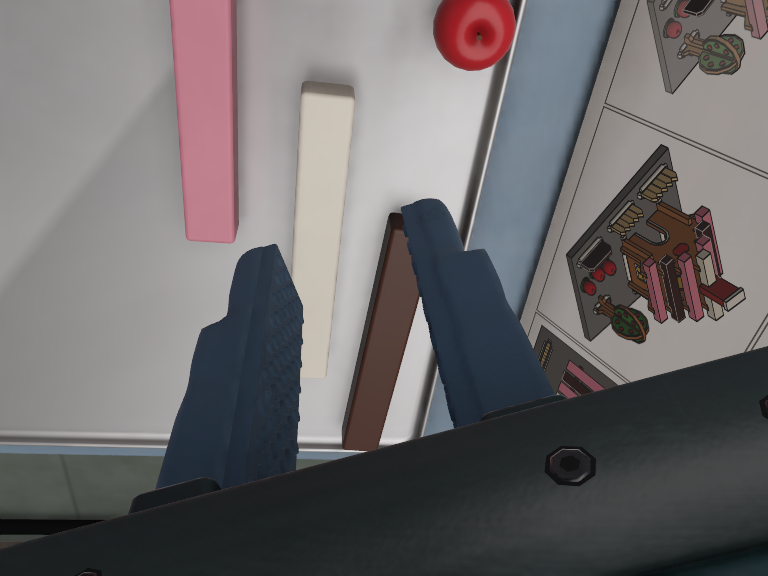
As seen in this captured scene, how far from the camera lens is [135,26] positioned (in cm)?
21.5

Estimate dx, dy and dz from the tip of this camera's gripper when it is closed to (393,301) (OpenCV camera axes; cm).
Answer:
(1.3, 1.3, 12.2)

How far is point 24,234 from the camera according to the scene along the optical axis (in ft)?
0.85

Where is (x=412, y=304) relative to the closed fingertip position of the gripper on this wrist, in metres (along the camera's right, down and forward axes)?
(0.021, 0.015, 0.124)

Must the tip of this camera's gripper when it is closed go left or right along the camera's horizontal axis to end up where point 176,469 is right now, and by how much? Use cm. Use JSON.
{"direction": "left", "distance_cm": 2.2}

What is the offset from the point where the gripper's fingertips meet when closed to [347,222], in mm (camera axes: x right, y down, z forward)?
(-7, -21, 115)

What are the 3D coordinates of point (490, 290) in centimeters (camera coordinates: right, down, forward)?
(1.9, 0.0, 10.7)

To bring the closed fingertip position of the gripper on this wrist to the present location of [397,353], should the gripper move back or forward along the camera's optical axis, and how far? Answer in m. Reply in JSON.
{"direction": "forward", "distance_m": 0.140}

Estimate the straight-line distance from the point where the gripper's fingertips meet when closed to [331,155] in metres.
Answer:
0.09

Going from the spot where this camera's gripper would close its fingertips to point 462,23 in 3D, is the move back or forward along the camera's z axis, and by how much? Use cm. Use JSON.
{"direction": "forward", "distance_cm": 4.6}

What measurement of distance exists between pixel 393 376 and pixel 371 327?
0.03m

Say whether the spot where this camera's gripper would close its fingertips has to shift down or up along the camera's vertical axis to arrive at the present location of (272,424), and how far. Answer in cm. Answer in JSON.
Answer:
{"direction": "down", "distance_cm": 3.1}

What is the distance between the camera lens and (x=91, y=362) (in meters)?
0.30

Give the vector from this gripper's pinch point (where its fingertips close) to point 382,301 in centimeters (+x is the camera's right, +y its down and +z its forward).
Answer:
(0.8, 1.3, 12.2)

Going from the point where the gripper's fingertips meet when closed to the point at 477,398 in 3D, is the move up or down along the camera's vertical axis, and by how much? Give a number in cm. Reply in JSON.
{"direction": "down", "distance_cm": 2.3}

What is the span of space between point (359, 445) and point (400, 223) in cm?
13.5

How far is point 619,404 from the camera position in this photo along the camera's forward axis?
63 mm

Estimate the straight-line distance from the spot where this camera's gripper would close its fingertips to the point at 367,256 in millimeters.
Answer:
126

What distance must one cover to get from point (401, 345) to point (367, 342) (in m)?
0.02

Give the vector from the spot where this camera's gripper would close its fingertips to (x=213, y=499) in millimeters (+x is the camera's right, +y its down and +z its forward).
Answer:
(-10, 31, -85)
